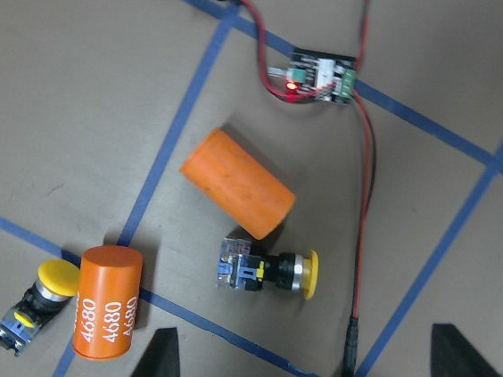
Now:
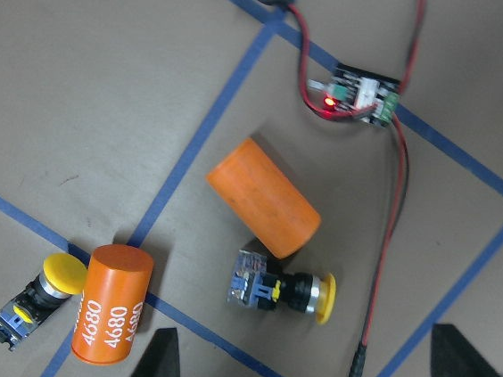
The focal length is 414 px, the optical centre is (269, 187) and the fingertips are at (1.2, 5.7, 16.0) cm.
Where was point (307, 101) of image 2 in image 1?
[269, 87]
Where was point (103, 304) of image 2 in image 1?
[98, 301]
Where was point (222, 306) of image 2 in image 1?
[214, 293]
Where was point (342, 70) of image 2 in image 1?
[299, 54]
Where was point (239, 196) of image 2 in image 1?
[213, 184]
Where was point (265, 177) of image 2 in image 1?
[235, 163]
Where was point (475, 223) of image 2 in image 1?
[447, 186]
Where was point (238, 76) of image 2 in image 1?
[202, 71]
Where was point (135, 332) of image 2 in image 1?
[132, 327]
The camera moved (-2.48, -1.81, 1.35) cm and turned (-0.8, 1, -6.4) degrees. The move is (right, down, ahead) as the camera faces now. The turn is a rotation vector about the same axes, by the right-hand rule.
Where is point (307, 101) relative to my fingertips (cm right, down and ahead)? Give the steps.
In image 1: (269, 87)
Lens distortion: small
Without the rotation = (269, 87) rotated by (0.8, -1, 6.4) degrees = (273, 81)
Shift in x = 273 − 307 = -34 px
Pixels from centre = 273 − 269 = 4 px
Depth = (focal length × move right − pixels from centre × move ahead) ÷ shift = (414 × (-2.48) − 4 × 1.35) ÷ (-34) = (-1026.72 − 5.4) ÷ (-34) = -1032.12 ÷ (-34) = 30.4 cm
Right of the camera = (x − centre x) × depth ÷ focal length = (307 − 269) × 30.4 ÷ 414 = 2.8 cm
Down from the camera = (y − centre y) × depth ÷ focal length = (101 − 187) × 30.4 ÷ 414 = -6.3 cm
From the fingertips = (right, down, depth) − fingertips = (2.8, -6.3, 30.4) − (1.2, 5.7, 16.0) = (1.6, -12.0, 14.4) cm
Would the fingertips close on that exact spot? no
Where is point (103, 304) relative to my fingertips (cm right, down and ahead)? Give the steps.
In image 1: (98, 301)
Lens distortion: small
Without the rotation = (98, 301) rotated by (0.8, -1, 6.4) degrees = (79, 275)
Shift in y = 275 − 304 = -29 px
Pixels from centre = 275 − 187 = 88 px
Depth = (focal length × move down − pixels from centre × move ahead) ÷ shift = (414 × (-1.81) − 88 × 1.35) ÷ (-29) = (-749.34 − 118.8) ÷ (-29) = -868.14 ÷ (-29) = 29.9 cm
Right of the camera = (x − centre x) × depth ÷ focal length = (103 − 269) × 29.9 ÷ 414 = -12.0 cm
Down from the camera = (y − centre y) × depth ÷ focal length = (304 − 187) × 29.9 ÷ 414 = 8.4 cm
From the fingertips = (right, down, depth) − fingertips = (-12.0, 8.4, 29.9) − (1.2, 5.7, 16.0) = (-13.2, 2.7, 13.9) cm
Would the fingertips close on that exact spot? no
